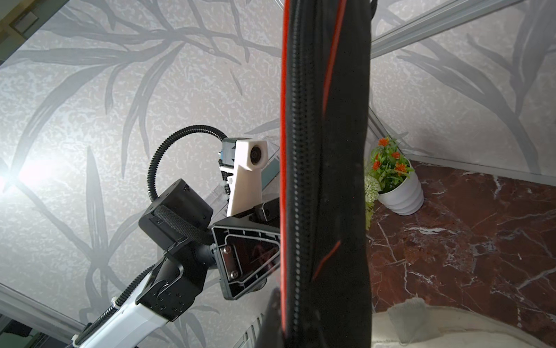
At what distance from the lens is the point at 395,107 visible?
677 mm

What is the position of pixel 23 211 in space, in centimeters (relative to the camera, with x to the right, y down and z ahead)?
(-62.8, 8.4, 61.0)

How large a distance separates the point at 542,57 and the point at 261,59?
23.31 inches

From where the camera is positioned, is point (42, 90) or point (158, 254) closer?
point (42, 90)

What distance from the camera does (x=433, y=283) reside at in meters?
0.495

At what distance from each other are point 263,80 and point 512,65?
556 mm

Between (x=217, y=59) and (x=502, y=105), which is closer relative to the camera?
(x=502, y=105)

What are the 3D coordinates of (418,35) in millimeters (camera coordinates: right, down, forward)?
(276, -253, 435)

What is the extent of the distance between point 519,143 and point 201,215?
63.6 cm

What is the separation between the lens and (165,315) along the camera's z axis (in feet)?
1.034

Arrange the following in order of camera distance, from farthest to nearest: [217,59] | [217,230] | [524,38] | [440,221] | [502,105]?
[217,59], [440,221], [502,105], [524,38], [217,230]

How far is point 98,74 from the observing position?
591 millimetres

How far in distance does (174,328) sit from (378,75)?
37.04 inches

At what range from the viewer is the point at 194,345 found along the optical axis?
2.634 ft

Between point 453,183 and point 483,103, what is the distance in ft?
0.706

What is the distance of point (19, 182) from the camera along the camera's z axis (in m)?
0.596

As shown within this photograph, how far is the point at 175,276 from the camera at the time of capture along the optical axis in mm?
303

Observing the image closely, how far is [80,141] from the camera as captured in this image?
0.611 m

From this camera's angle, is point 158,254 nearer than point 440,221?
No

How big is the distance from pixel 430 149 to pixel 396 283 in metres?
0.396

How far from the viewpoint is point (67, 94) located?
0.583 m

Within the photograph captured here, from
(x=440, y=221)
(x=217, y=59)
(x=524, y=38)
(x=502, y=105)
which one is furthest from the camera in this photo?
(x=217, y=59)

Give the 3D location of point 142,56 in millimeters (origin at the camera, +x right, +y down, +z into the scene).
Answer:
(-347, -282, 606)
